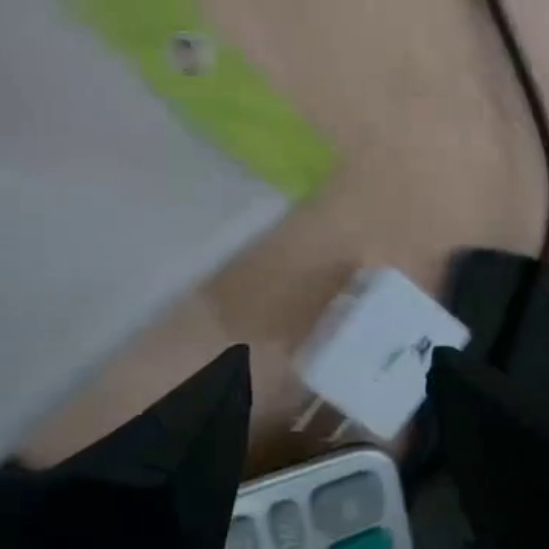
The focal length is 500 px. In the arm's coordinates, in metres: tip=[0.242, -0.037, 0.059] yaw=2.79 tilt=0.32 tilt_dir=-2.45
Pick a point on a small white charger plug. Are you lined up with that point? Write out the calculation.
Small white charger plug: at (380, 354)
Spot straight below the gripper: (294, 319)
Offset right in the picture ≈ 0.023 m
Offset up in the picture ≈ -0.008 m
Picture right, in the arm's axes = (cos(yaw), sin(yaw)) = (cos(2.79), sin(2.79)) = (-0.939, 0.344)
Picture up, in the arm's axes = (-sin(yaw), cos(yaw)) = (-0.344, -0.939)
Move = offset right · picture right + offset up · picture up = 0.023 · (-0.939, 0.344) + (-0.008) · (-0.344, -0.939) = (-0.019, 0.015) m
Goal = tip + move = (0.242, -0.037) + (-0.019, 0.015) = (0.223, -0.022) m
Length of the move = √((-0.019)² + 0.015²) = 0.024 m
Lined up (within 0.02 m)? 0.024 ≥ 0.02, so no
